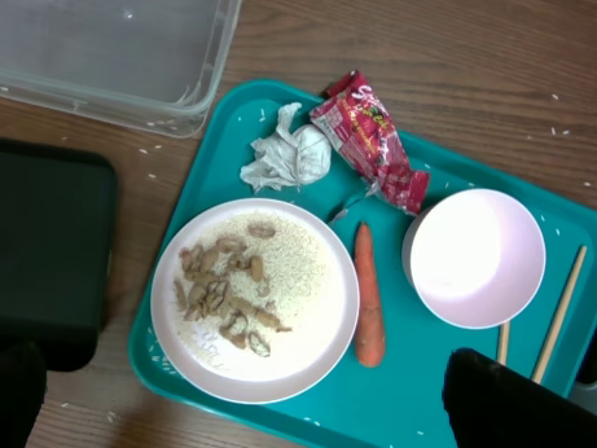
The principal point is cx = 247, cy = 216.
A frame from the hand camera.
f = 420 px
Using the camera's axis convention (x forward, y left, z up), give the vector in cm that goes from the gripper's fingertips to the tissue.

26.4, -3.3, 8.4

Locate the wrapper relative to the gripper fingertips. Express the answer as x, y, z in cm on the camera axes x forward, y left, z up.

26.9, -10.7, 9.7

